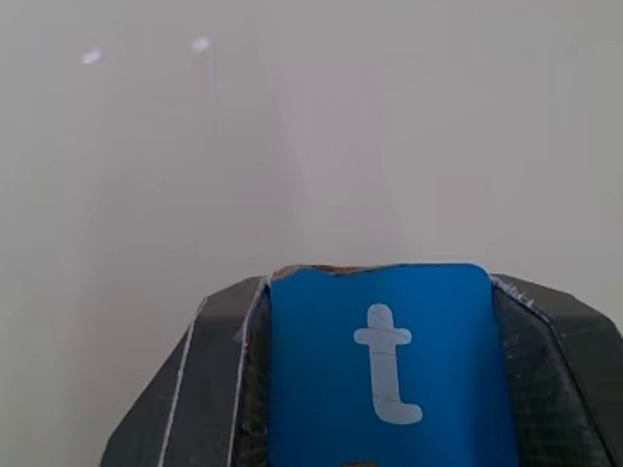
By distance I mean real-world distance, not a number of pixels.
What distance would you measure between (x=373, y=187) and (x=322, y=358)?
2.48 inches

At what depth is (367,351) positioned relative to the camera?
91mm

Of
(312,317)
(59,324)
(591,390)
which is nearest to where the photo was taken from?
(591,390)

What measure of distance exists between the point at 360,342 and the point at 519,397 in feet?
0.07

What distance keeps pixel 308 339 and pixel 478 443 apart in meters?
0.03

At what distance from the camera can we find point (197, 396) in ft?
0.22

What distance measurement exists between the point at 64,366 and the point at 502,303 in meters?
0.09

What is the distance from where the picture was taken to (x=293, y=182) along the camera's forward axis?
150 mm

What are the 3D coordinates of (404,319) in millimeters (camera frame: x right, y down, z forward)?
(13, 12, 93)

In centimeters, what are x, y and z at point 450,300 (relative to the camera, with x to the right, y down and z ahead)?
(1.9, 0.9, 9.3)

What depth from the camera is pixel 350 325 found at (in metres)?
0.09

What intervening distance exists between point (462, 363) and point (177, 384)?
3.8cm

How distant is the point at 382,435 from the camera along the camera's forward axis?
3.30 inches

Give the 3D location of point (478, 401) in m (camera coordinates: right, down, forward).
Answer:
(0.021, 0.021, 0.085)

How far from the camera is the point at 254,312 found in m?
0.09

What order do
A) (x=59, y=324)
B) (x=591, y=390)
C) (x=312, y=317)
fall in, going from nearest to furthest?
(x=591, y=390) → (x=312, y=317) → (x=59, y=324)

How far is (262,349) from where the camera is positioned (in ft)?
0.28

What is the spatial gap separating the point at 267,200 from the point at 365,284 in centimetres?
5.6

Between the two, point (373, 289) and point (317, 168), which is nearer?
point (373, 289)

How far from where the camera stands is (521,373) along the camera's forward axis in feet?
0.27

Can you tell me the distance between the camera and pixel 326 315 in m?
0.09

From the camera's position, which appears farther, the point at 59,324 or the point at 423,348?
the point at 59,324

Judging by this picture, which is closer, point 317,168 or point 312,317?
point 312,317
